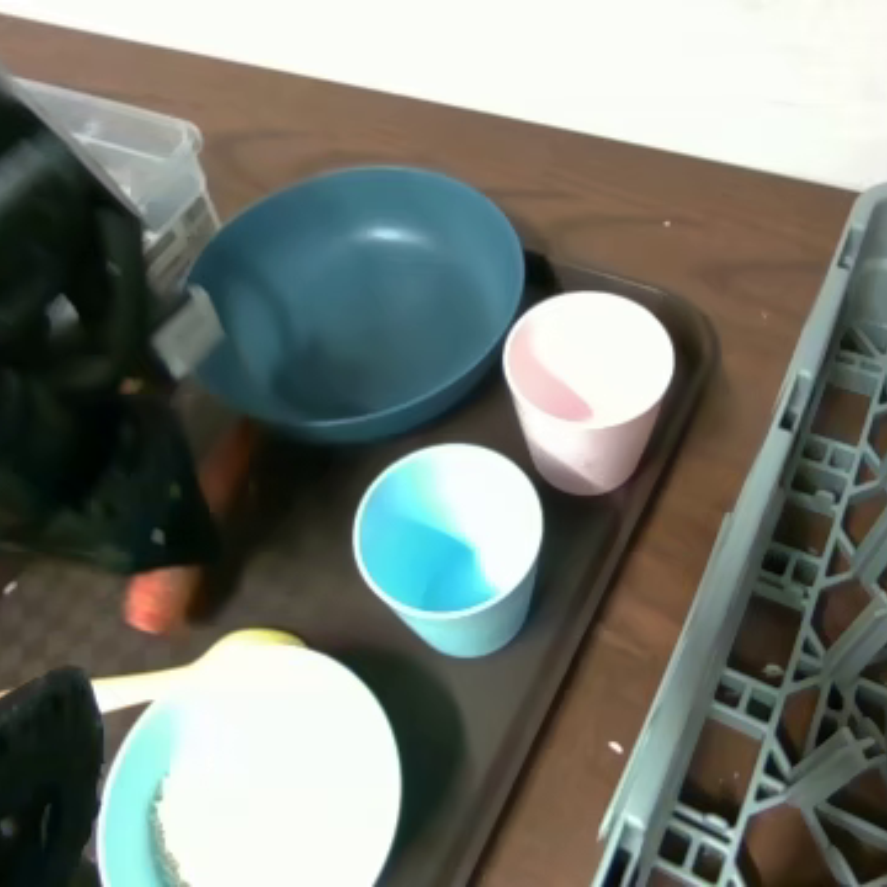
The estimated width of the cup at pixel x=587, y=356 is 0.072 meters.
